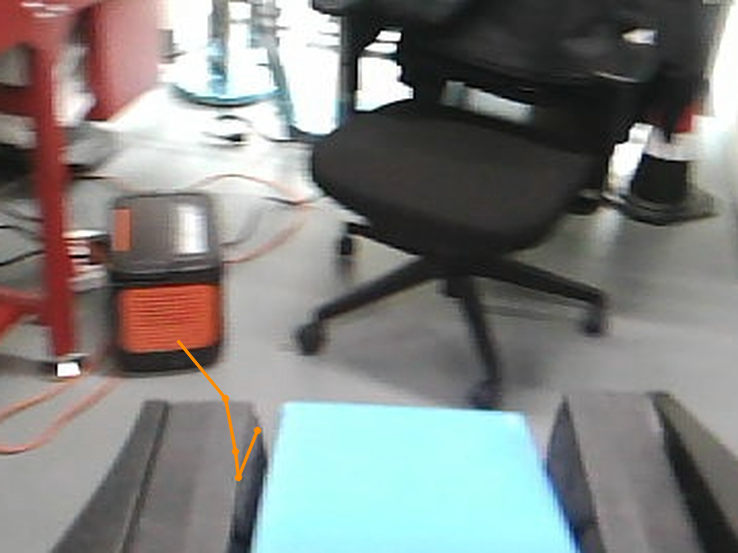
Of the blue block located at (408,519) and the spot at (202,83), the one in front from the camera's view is the blue block located at (408,519).
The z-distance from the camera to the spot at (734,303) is 2.3 m.
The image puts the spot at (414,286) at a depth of 2.1 m.
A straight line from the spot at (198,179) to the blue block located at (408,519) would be 2.6 m long.
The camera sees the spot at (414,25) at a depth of 2.0 m.
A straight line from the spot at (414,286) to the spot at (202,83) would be 1.3 m long.
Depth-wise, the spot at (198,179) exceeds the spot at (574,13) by 0.8 m.
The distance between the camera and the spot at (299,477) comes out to 0.1 m.
